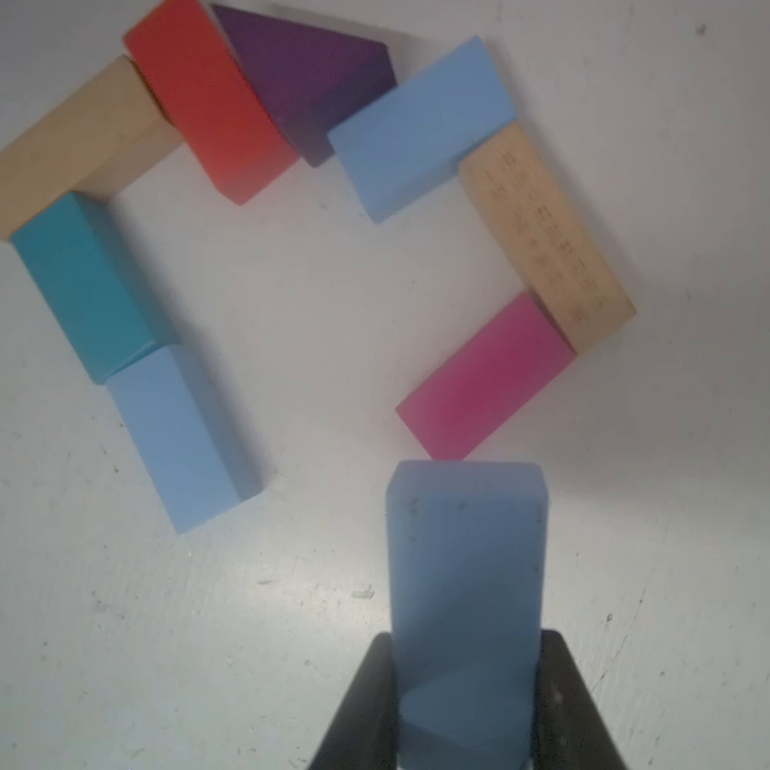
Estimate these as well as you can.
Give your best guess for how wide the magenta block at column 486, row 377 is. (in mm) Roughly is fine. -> ~27 millimetres
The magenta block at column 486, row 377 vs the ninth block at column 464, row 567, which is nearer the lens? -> the ninth block
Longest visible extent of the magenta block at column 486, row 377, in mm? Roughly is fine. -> ~57 millimetres
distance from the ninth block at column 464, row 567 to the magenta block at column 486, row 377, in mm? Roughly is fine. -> ~79 millimetres
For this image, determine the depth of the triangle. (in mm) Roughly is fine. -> ~133 millimetres
